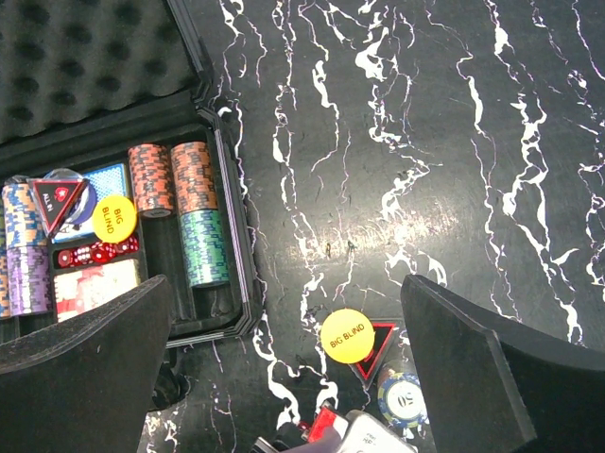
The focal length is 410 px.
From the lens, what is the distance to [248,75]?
0.442 metres

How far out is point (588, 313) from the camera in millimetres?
352

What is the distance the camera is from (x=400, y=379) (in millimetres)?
308

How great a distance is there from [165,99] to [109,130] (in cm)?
6.6

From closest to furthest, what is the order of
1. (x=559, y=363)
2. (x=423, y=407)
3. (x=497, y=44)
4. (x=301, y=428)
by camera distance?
(x=559, y=363)
(x=423, y=407)
(x=301, y=428)
(x=497, y=44)

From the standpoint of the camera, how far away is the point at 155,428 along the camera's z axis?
39.9cm

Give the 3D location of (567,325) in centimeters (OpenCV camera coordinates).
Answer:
(22.8, 8.5, 35.4)

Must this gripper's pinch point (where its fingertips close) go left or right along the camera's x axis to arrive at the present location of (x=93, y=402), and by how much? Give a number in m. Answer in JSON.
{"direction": "left", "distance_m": 0.034}

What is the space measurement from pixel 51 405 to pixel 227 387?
0.346m

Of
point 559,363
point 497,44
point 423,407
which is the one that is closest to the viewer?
point 559,363

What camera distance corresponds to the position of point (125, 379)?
4.11 inches

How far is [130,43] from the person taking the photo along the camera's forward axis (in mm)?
365

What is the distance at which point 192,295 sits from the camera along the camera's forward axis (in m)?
0.385

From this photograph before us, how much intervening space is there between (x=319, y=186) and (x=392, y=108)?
0.348ft

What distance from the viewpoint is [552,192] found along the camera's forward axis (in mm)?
372

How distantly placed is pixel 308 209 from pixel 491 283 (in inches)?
7.11

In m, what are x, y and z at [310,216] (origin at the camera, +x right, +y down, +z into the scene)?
(0.008, -0.010, 0.406)

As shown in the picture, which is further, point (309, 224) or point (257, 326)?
point (309, 224)

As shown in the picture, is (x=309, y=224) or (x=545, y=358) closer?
(x=545, y=358)

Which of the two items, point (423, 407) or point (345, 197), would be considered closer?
point (423, 407)

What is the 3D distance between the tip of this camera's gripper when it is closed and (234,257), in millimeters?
215

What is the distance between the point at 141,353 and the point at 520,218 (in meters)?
0.357

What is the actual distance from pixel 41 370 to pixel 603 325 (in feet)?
1.359

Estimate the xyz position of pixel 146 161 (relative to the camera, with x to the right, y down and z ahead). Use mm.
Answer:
(-153, -63, 395)

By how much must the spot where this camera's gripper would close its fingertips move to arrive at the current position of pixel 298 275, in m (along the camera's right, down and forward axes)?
(0.007, 0.028, 0.251)

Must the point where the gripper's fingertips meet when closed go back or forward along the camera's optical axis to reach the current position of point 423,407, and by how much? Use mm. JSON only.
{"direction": "forward", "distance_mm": 155}

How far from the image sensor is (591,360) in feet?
0.229
